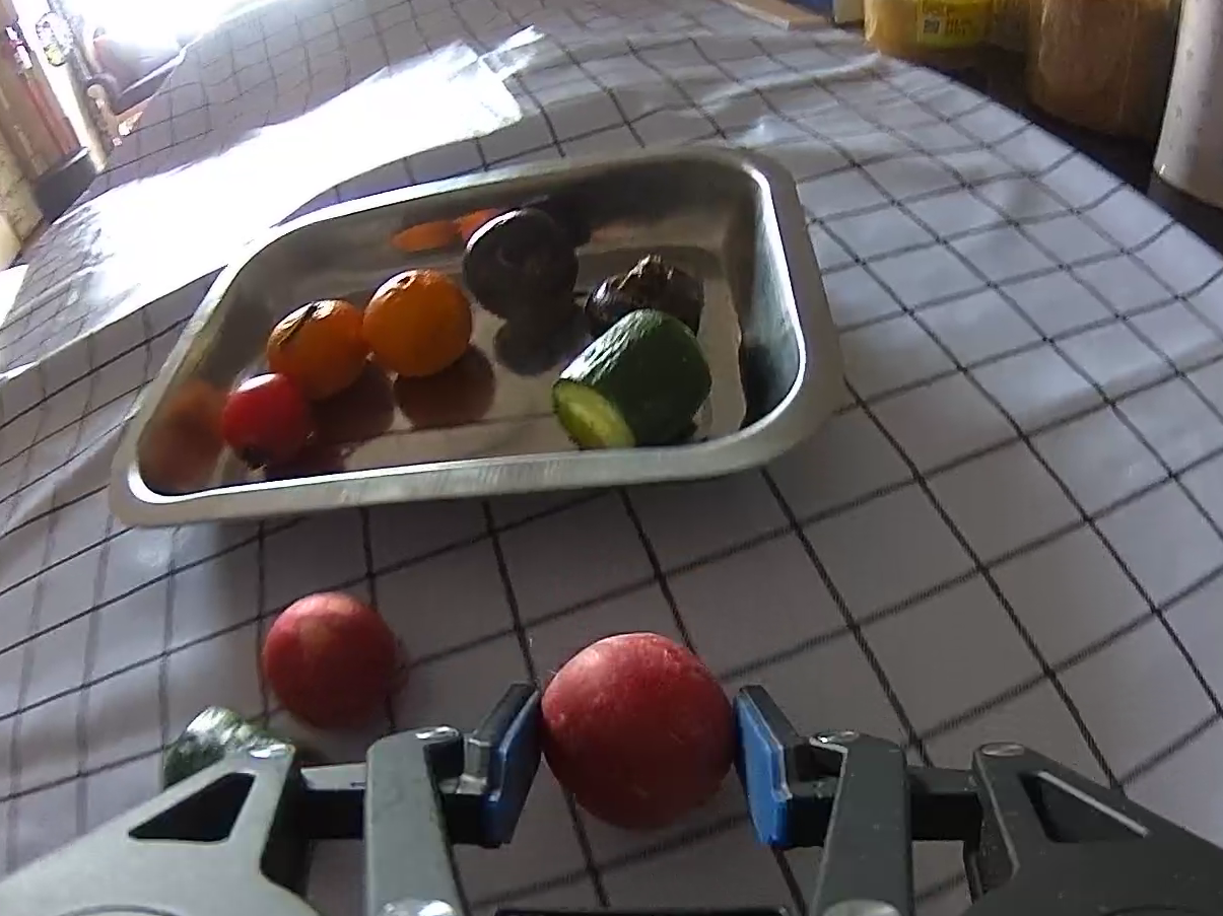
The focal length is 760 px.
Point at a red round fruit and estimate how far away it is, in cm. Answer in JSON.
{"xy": [637, 719], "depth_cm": 11.7}
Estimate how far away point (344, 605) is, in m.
0.178
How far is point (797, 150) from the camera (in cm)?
33.4
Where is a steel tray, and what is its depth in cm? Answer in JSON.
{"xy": [474, 431], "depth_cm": 25.2}
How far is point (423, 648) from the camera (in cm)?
20.1
